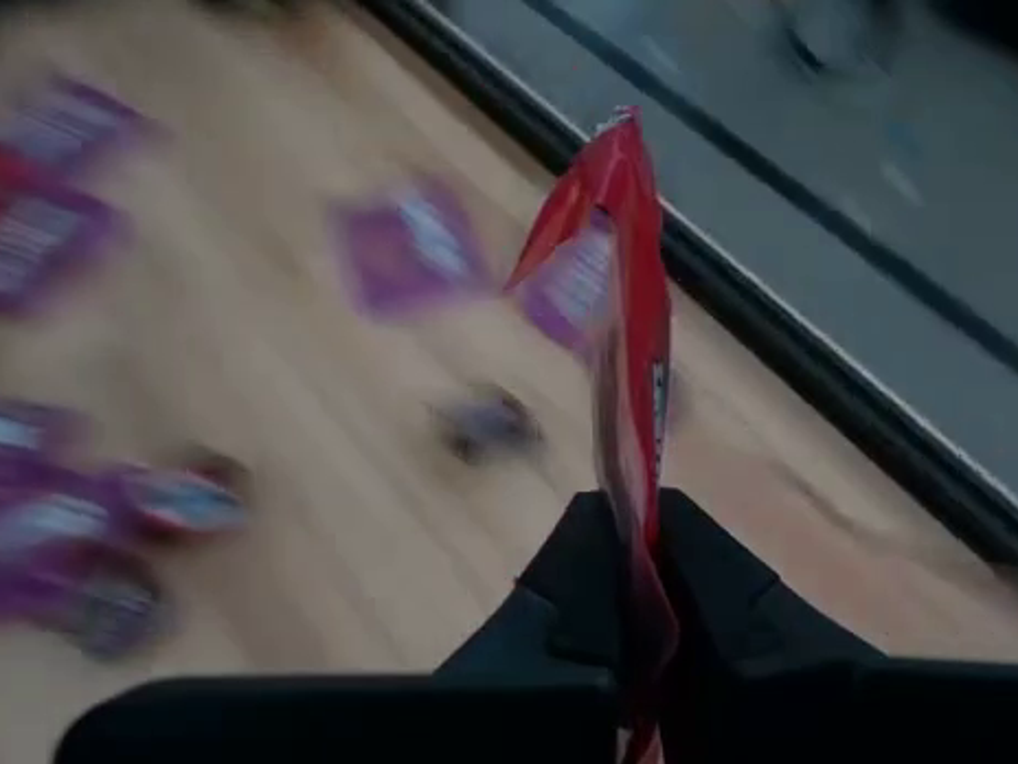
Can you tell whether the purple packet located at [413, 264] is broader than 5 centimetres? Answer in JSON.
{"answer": true}
